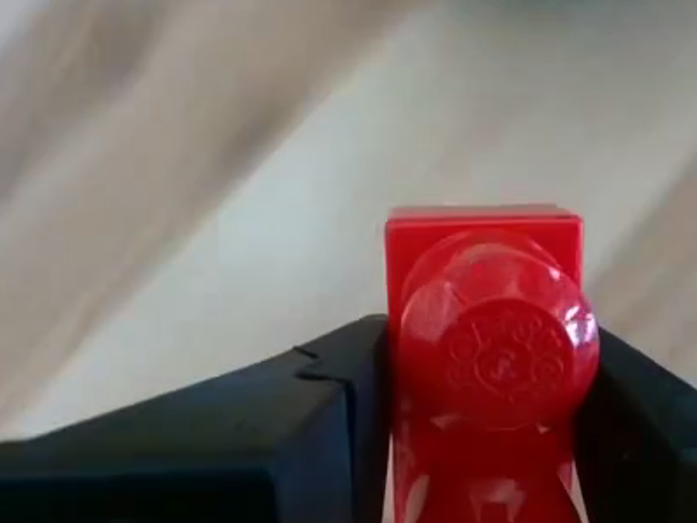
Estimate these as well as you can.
> Could you estimate how far the spot at (176, 377) is from the camera, in centimeters?
15.0
> Tell me the distance from the viewpoint to the spot at (205, 44). [centimeters]
15.7
> Determine whether the spot at (514, 284) is located at a distance greater than 3 cm from the camera. Answer yes or no.
Yes.
> Camera distance of the spot at (555, 287), in centimeters?
7.3
> Roughly how far is the spot at (544, 46) from the spot at (516, 256) in the actual scene, in centimeters?
9.4
> How far away from the viewer does the spot at (516, 256) sit, in centimeters?
7.7
> How much distance lies between the spot at (638, 166) and the spot at (176, 377), point to point, in centimeters?
13.0
> Could you tell me how far apart the spot at (555, 287) and the spot at (514, 284) really are, in centimeters?
0.6
